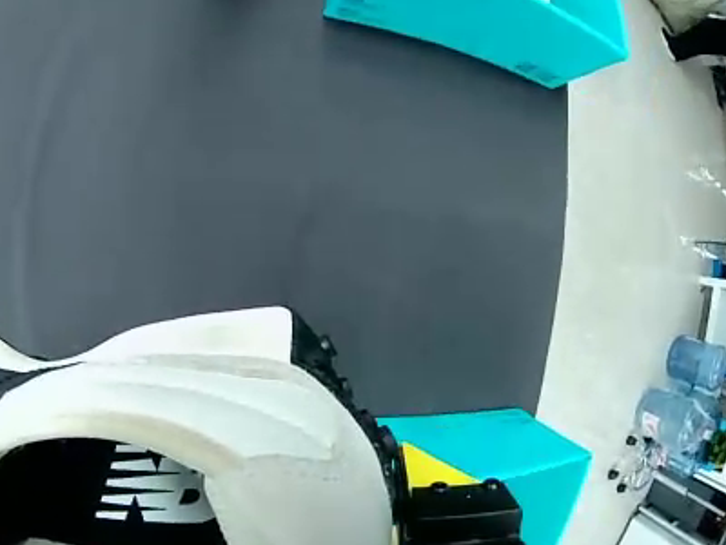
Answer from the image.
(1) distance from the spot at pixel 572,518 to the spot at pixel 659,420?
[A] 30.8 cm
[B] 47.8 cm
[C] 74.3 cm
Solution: [C]
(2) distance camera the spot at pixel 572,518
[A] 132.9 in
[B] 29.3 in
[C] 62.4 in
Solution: [C]
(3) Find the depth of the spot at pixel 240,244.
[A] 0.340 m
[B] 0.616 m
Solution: [A]
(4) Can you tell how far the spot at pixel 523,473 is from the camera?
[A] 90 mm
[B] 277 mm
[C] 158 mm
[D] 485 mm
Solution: [B]
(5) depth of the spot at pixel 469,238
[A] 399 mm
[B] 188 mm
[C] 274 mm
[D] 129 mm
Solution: [A]
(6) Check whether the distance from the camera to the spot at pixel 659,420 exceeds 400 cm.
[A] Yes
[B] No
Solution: [B]
